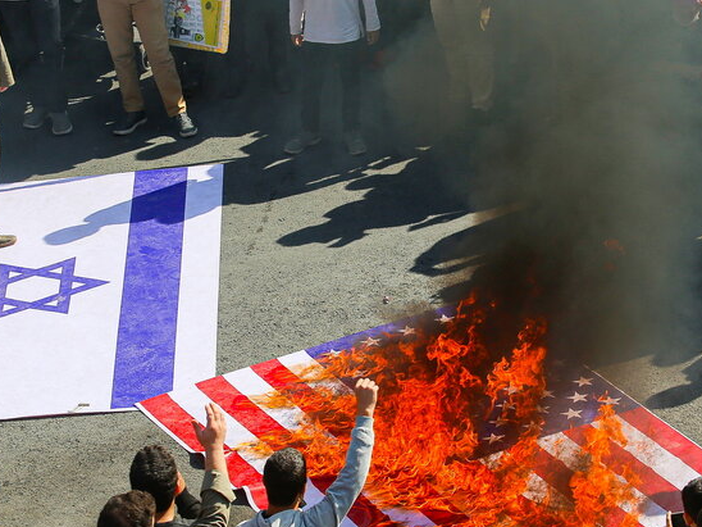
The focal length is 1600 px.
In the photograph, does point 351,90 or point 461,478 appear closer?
point 461,478

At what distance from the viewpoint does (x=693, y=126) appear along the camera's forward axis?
1045cm

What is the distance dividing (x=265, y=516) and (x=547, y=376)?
9.62 feet

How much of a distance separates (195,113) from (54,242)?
82.8 inches

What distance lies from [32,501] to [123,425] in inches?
30.4

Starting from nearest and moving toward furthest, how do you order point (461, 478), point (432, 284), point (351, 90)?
point (461, 478) → point (432, 284) → point (351, 90)

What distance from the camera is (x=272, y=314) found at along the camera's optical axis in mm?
9464

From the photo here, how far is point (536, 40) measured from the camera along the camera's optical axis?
11472 mm

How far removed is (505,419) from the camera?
26.8 feet

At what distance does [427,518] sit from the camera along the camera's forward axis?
7.61 meters

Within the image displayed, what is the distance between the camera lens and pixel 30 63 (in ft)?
40.9

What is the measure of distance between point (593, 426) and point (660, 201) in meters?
2.31

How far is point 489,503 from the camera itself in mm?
7610

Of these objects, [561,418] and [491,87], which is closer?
[561,418]

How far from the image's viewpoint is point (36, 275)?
10.1 m

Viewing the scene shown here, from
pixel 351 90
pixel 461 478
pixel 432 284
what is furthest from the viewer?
pixel 351 90

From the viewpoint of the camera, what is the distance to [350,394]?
8.55 m

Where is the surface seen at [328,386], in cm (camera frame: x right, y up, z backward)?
(-12, -67, -867)

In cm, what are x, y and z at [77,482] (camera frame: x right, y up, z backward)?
(-139, -112, -818)

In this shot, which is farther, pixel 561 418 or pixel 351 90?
pixel 351 90

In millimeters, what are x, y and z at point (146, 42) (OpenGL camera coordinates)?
(-1475, 1591, -11635)

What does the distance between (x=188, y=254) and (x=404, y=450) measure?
2.81m

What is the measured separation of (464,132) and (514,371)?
3.29 m
